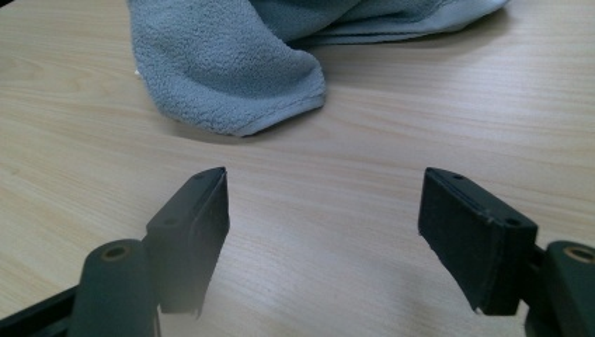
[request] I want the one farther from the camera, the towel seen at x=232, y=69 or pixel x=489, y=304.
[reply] The towel seen at x=232, y=69.
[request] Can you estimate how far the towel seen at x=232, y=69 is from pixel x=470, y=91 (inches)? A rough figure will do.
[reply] 6 in.
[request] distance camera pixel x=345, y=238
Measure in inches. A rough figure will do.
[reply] 6 in.
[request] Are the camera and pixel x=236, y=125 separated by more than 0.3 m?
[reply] Nope.
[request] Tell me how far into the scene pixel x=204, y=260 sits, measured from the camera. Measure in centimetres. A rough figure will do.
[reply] 7 cm.
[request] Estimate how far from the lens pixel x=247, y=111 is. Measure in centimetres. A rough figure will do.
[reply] 19 cm.
